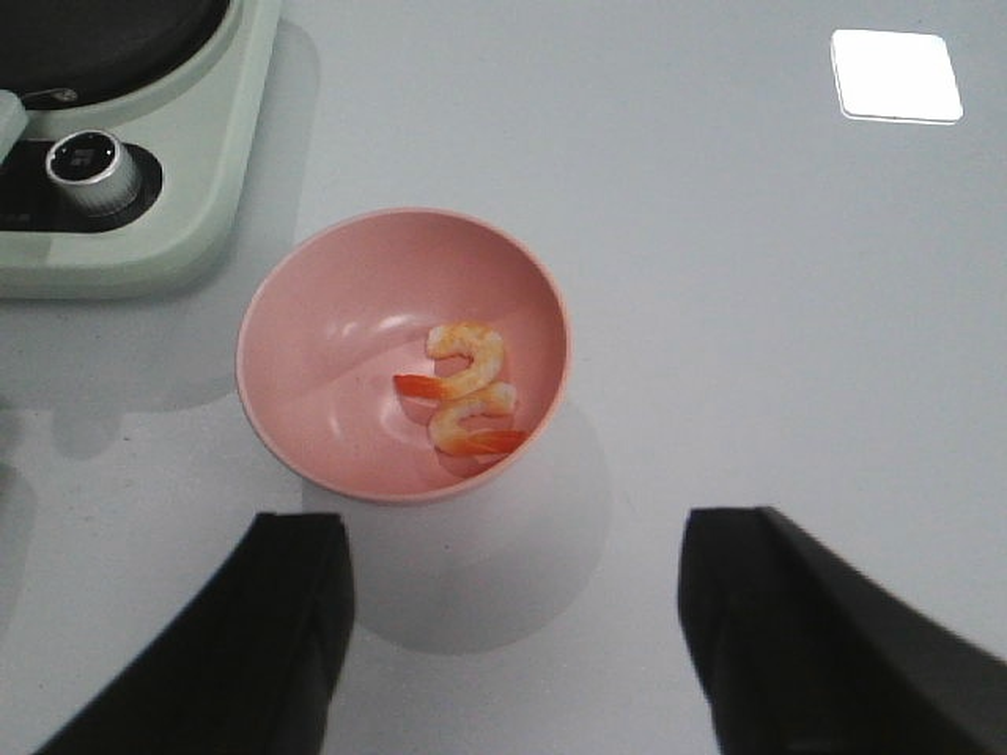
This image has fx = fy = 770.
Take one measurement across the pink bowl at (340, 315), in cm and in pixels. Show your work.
Physical size ≈ 13.4 cm
Edge pixels: (236, 356), (570, 356)
Size in the image = 570 - 236 = 334 px
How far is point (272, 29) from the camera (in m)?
0.42
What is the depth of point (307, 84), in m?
0.47
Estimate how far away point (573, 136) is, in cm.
44.7
